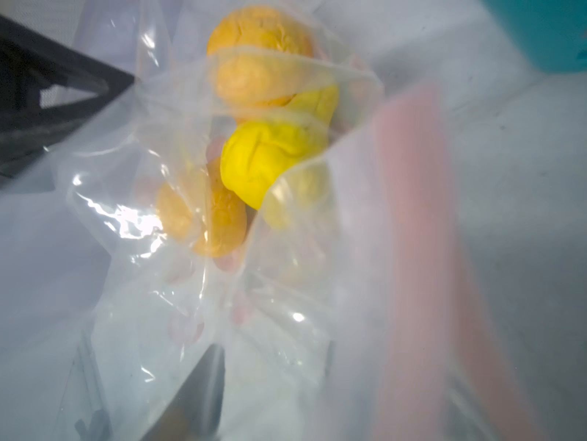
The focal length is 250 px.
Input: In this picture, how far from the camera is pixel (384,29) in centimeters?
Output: 14.7
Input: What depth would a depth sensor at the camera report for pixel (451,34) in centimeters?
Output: 12.4
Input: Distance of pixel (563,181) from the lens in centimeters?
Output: 9.3
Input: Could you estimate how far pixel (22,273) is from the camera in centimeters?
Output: 39.3
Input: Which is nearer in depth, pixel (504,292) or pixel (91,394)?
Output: pixel (504,292)
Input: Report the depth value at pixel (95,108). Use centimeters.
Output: 10.9
